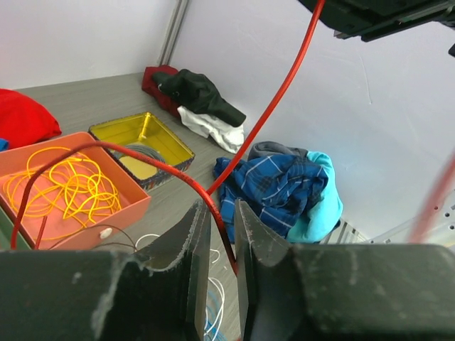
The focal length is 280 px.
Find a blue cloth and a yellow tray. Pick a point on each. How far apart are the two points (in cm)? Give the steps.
Blue cloth: pixel (279, 185), depth ≈ 61.0 cm
Yellow tray: pixel (141, 128), depth ≈ 69.4 cm
Offset across the image ≈ 35.5 cm
Depth offset = 69.4 - 61.0 = 8.4 cm
Total distance = √(offset across the image² + depth offset²) = √(35.5² + 8.4²) = 36.5 cm
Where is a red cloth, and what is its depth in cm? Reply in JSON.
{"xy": [27, 123], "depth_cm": 51.9}
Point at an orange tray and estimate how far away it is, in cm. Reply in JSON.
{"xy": [18, 160], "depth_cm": 46.4}
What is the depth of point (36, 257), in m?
0.03
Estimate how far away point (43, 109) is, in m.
0.57
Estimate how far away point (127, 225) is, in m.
0.50
